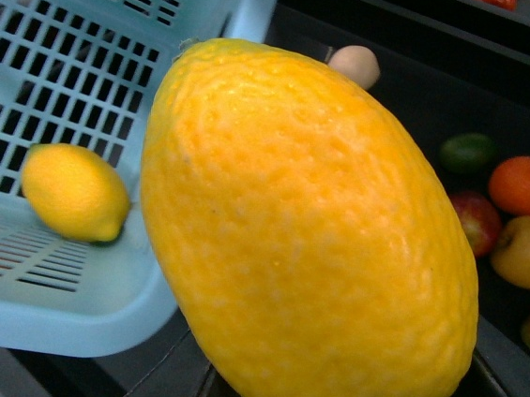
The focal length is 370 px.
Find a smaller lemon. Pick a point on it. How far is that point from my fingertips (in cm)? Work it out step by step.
Where the fingertips would meet: at (329, 280), depth: about 10.0 cm
Smaller lemon: at (76, 193), depth: about 25.2 cm
Forward = object depth - fingertip depth = 25.2 - 10.0 = 15.2 cm
Right of the fingertips: about -16.0 cm
Down from the fingertips: about -2.5 cm
Straight-line distance = sqrt(forward^2 + right^2 + down^2) = sqrt(15.2^2 + (-16.0)^2 + (-2.5)^2) = 22.2 cm
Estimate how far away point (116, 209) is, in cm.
26.4
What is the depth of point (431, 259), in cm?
6.1
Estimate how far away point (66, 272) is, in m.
0.197
